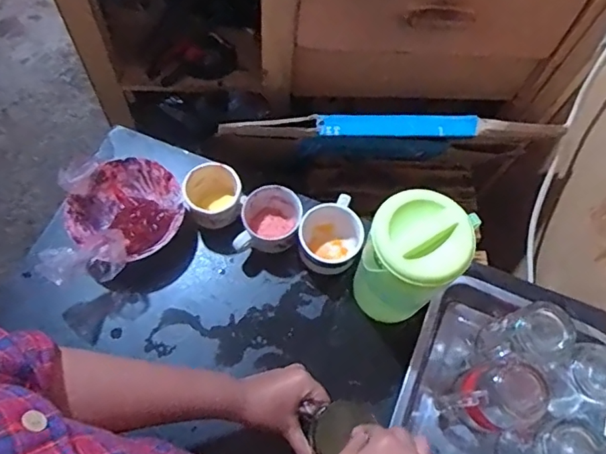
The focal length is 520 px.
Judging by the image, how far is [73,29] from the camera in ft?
2.592

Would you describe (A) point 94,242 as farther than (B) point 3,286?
No

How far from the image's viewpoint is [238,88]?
87.9 centimetres

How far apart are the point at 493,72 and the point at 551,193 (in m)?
0.230

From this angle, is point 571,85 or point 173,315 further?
point 571,85

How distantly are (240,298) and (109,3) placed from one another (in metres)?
0.606

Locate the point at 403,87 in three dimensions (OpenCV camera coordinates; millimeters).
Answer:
(186, -258, 961)

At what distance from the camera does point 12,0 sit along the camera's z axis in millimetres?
2010

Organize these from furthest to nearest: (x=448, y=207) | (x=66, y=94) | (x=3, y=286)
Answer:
(x=66, y=94) > (x=3, y=286) > (x=448, y=207)

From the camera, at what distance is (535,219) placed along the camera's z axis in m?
0.893

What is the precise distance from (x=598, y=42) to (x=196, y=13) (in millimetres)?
648

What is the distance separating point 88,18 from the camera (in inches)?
30.45

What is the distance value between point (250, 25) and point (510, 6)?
44.8 cm

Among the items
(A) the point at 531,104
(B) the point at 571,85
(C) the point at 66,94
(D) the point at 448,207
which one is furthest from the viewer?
(C) the point at 66,94

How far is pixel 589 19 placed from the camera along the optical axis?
765mm

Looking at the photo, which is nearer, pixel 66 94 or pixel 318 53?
pixel 318 53

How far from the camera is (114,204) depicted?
75.7 cm

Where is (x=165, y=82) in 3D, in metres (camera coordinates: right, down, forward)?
(-0.239, -0.252, 0.904)

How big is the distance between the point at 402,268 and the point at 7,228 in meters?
1.551

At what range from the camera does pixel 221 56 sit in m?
0.895

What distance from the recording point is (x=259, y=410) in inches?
22.10

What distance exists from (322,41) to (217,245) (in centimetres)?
36.7

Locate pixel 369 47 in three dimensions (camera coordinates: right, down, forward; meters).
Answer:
(0.108, -0.289, 0.841)
